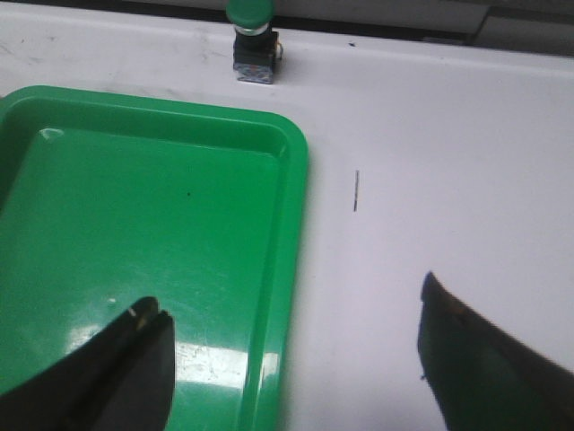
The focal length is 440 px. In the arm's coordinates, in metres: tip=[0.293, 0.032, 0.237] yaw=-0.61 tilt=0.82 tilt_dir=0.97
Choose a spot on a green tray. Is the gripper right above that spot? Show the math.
Green tray: at (134, 197)
Going straight down, the gripper lands at: (300, 389)
Error right in the picture ≈ -0.130 m
Error up in the picture ≈ 0.144 m
Picture right, in the arm's axes = (cos(yaw), sin(yaw)) = (cos(-0.61), sin(-0.61)) = (0.820, -0.573)
Picture up, in the arm's axes = (-sin(yaw), cos(yaw)) = (0.573, 0.820)
Move = error right × picture right + error up × picture up = -0.130 × (0.820, -0.573) + 0.144 × (0.573, 0.820) = (-0.024, 0.193) m
New position = tip + move = (0.293, 0.032) + (-0.024, 0.193) = (0.269, 0.225) m
Distance to move = √((-0.024)² + 0.193²) = 0.194 m
Lined up (within 0.02 m)? 0.194 ≥ 0.02, so no
